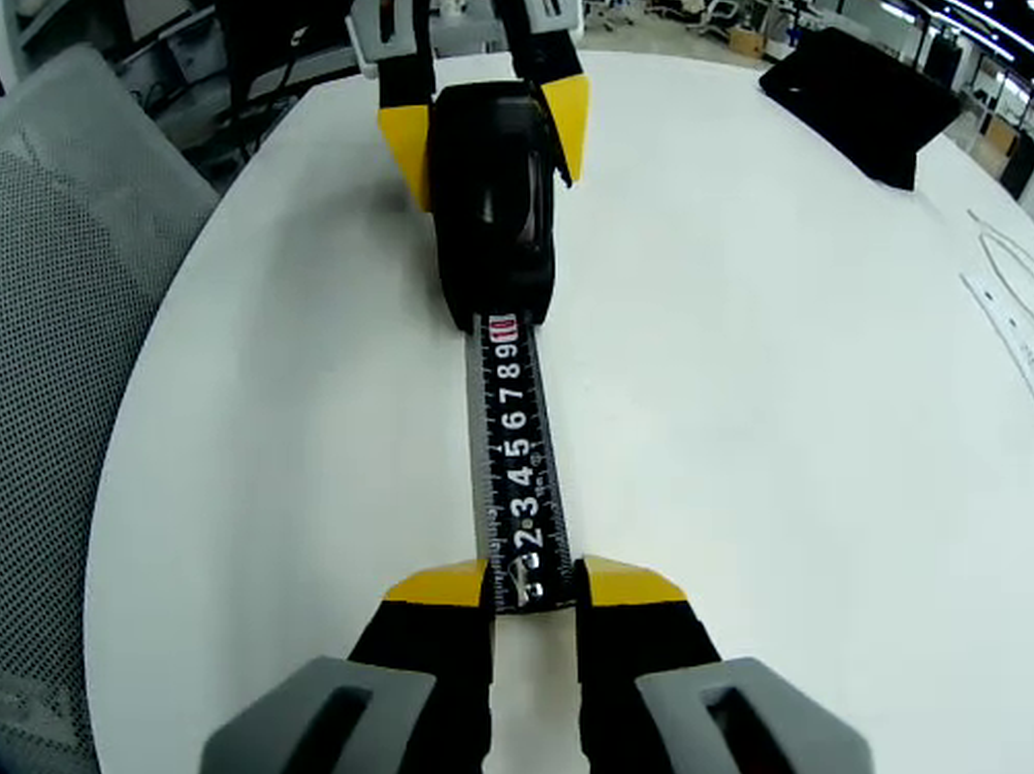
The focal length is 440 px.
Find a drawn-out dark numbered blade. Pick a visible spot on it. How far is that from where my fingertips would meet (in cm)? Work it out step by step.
Where the fingertips would meet: at (535, 556), depth ≈ 12.5 cm
Drawn-out dark numbered blade: at (521, 490), depth ≈ 13.0 cm
Forward = object depth - fingertip depth = 13.0 - 12.5 = 0.5 cm
Right of the fingertips ≈ -0.4 cm
Down from the fingertips ≈ -2.1 cm
Straight-line distance = √(forward² + right² + down²) = √(0.5² + (-0.4)² + (-2.1)²) = 2.2 cm
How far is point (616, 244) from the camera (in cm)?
21.2
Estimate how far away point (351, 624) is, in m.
0.110
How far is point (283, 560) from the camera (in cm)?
12.2
